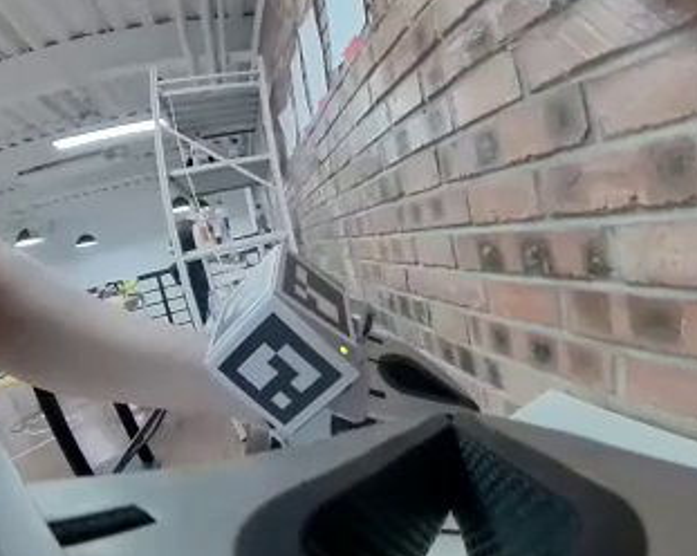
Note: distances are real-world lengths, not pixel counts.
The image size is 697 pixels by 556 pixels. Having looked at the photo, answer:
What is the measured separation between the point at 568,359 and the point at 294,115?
1289mm

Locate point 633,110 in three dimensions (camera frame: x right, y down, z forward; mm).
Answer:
(195, -119, 164)

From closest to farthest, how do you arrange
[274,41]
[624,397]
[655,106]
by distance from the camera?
[655,106] → [624,397] → [274,41]

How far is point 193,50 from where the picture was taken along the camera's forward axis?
2387mm

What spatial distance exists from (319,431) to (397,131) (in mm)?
467

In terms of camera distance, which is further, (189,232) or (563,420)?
(189,232)

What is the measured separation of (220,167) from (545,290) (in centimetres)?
179.1

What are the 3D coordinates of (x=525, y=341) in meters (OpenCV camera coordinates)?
(0.203, 0.080, 0.359)

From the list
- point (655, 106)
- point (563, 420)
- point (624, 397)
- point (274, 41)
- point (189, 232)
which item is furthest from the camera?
point (189, 232)

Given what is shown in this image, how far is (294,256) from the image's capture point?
223 millimetres

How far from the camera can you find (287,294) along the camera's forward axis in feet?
0.599

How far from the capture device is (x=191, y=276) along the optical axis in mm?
1882

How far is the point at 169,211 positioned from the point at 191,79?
27.44 inches

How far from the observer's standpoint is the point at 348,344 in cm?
19.6

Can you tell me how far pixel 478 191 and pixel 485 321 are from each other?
0.178m

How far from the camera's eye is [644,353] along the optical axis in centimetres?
21.0

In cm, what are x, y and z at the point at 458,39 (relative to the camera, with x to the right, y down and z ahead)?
(11.0, -27.5, 31.8)

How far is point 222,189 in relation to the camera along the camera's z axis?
229.7 centimetres

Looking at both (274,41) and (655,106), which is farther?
(274,41)

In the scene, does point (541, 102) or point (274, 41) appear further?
point (274, 41)

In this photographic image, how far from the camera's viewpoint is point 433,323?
587 mm

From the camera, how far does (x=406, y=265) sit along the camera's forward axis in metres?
0.630

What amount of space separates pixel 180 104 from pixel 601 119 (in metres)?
2.099
